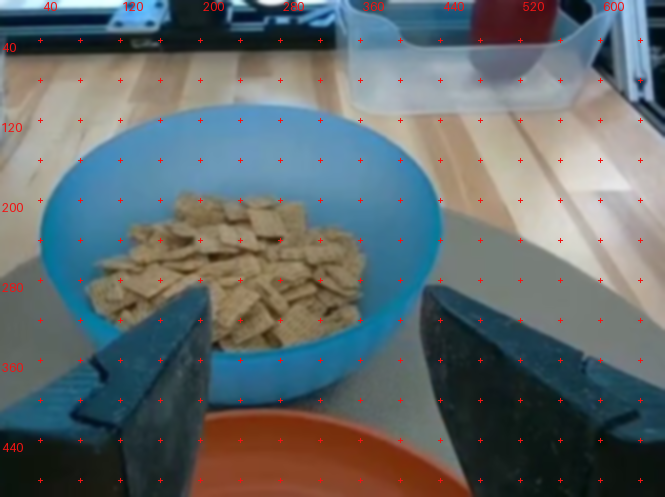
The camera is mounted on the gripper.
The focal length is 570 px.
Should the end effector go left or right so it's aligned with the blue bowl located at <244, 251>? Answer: left
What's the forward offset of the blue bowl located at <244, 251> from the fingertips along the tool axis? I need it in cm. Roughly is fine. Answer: 16 centimeters
